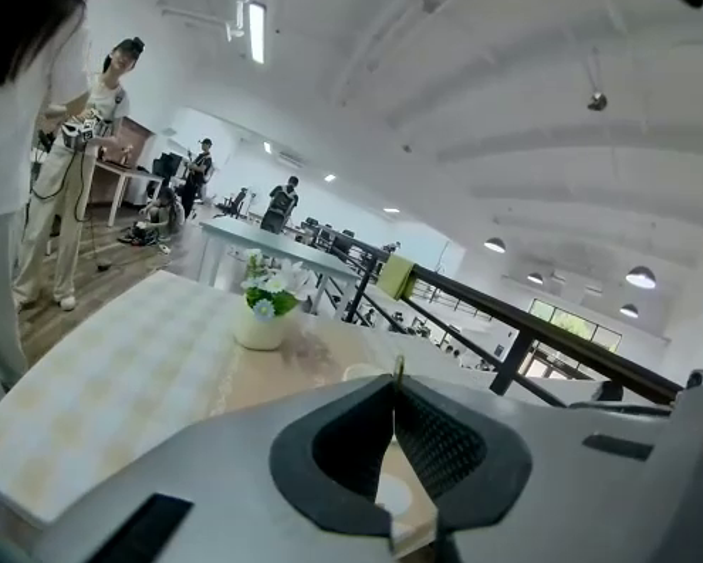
**Question:** Measure how far the point at x=225, y=330 and the point at x=283, y=273 are from each other. [centimeters]
**Answer:** A straight line from the point at x=225, y=330 to the point at x=283, y=273 would be 19 cm long.

**Question:** Measure how far the point at x=401, y=236 and the point at x=531, y=334 are from each other. [centimeters]
**Answer:** A straight line from the point at x=401, y=236 to the point at x=531, y=334 would be 493 cm long.

**Question:** Measure how far the point at x=259, y=236 and the point at x=375, y=154 are from each other. [centimeters]
**Answer:** A straight line from the point at x=259, y=236 to the point at x=375, y=154 would be 354 cm long.

**Question:** Which is closer to the camera if you compare the point at x=375, y=154 and the point at x=225, y=330?
**Answer:** The nearer to the camera, of the point at x=375, y=154 and the point at x=225, y=330, is the point at x=225, y=330.

**Question:** Tell me the distance from the viewpoint to the point at x=446, y=263. [centimeters]
**Answer:** The photo places the point at x=446, y=263 at a depth of 535 cm.

**Question:** For this image, determine the depth of the point at x=531, y=334. [centimeters]
**Answer:** The camera is separated from the point at x=531, y=334 by 61 cm.

**Question:** Is the point at x=401, y=236 nearer the camera than the point at x=283, y=273, or is it the reverse?
**Answer:** Depth-wise, of the point at x=401, y=236 and the point at x=283, y=273, the nearer is the point at x=283, y=273.

**Question:** From this vantage point, how far off is the point at x=259, y=236 in centimeters?
**Answer:** From the lens, the point at x=259, y=236 is about 163 cm away.

